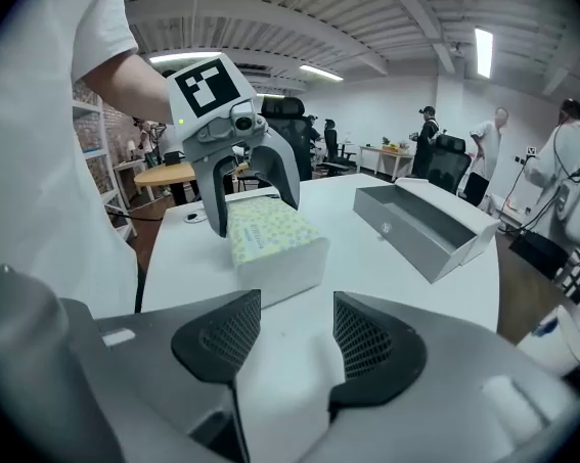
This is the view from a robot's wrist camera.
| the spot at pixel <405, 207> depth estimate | 0.34 metres. |
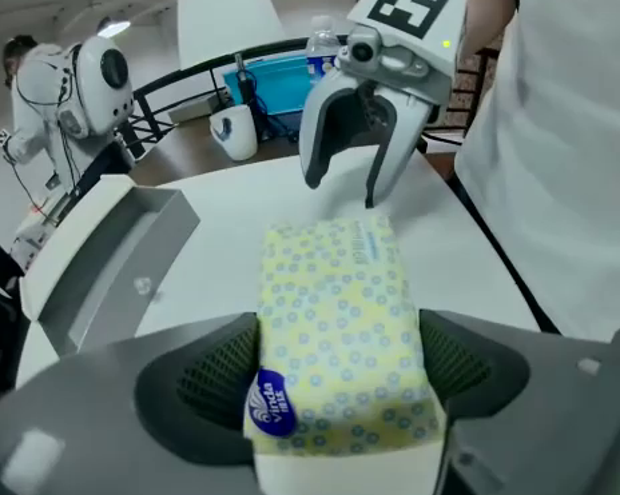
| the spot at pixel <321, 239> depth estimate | 0.12 metres. |
